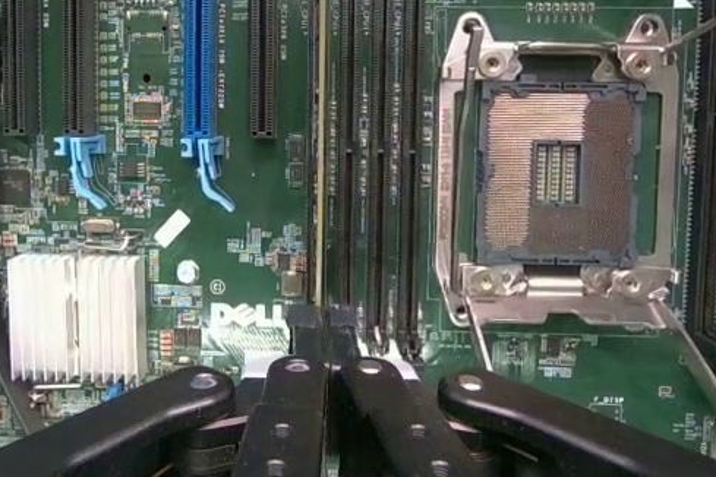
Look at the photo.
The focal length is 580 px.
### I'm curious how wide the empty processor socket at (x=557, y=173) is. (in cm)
4.9

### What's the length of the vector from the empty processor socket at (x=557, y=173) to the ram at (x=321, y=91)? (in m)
0.081

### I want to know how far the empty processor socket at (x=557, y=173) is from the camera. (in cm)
18.7

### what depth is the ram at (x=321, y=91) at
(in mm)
187

